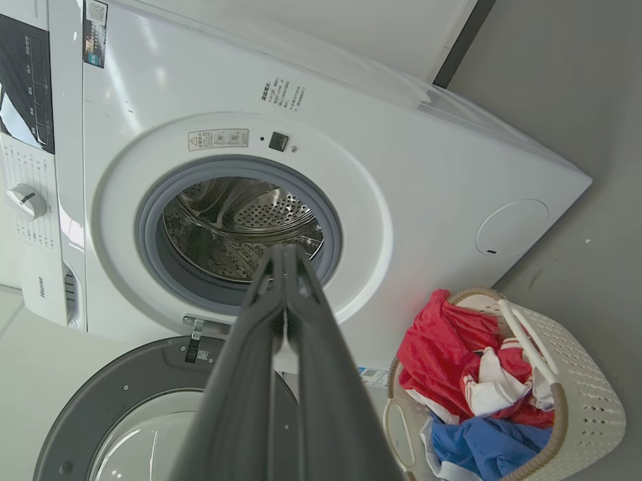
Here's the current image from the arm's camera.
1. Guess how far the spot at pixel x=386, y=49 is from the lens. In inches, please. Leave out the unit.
36.3
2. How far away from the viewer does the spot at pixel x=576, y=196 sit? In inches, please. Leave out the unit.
21.0
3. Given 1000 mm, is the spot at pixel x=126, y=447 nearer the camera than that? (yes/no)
Yes.
